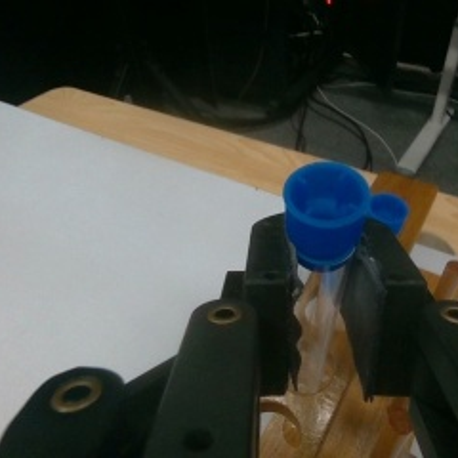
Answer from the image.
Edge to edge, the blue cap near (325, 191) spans 0.013 m.
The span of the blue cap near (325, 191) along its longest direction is 0.019 m.
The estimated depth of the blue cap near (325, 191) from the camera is 0.072 m.
